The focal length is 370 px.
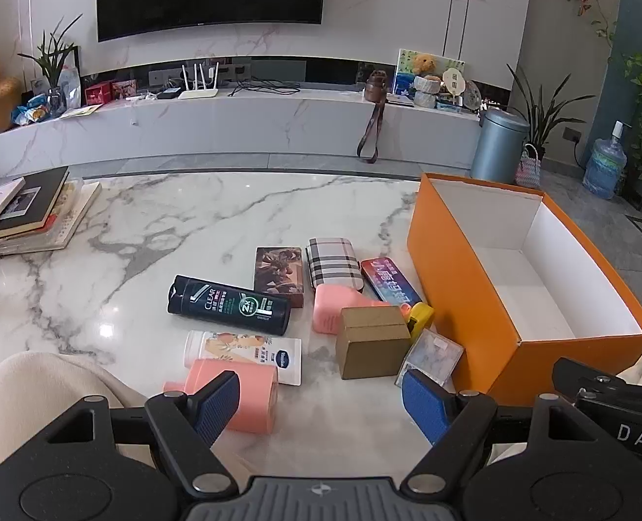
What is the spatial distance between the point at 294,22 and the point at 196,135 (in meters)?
0.75

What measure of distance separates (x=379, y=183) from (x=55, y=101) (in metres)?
1.97

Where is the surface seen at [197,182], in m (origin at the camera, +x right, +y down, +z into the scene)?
(-0.227, -0.146, 0.640)

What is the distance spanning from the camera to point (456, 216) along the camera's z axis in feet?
1.64

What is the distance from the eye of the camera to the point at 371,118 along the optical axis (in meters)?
1.72

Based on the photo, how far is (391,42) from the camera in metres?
1.68

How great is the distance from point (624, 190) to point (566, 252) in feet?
8.72

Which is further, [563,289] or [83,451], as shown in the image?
[563,289]

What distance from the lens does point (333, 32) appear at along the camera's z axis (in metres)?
1.64

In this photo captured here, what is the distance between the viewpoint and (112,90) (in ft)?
5.49

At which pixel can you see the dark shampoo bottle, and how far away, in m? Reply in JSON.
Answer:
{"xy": [228, 305], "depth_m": 0.365}

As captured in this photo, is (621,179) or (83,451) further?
(621,179)

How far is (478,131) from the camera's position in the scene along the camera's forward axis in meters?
1.75

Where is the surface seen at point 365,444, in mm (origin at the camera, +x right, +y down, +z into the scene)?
(38, 156, 282)

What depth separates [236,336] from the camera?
0.34 metres

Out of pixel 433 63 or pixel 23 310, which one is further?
pixel 433 63

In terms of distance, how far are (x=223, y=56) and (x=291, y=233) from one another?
64.03 inches

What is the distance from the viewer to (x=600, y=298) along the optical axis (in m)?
0.35

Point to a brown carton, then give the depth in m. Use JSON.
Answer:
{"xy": [370, 340], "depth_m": 0.304}

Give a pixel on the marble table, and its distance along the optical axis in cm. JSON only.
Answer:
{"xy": [202, 218], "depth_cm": 54.2}

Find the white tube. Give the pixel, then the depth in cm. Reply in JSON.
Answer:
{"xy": [246, 352], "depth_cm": 32.9}
